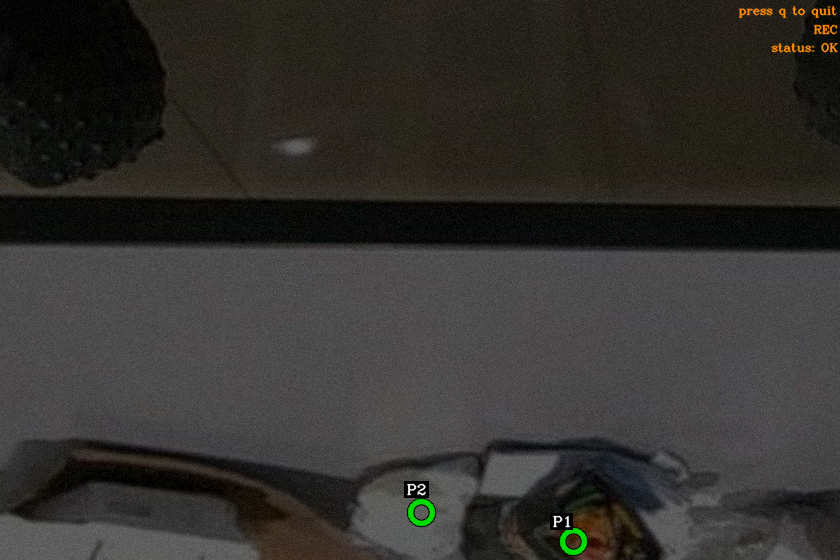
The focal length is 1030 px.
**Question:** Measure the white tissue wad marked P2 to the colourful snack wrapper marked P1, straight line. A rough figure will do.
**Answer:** 7 centimeters

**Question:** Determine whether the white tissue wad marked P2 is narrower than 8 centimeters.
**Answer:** yes

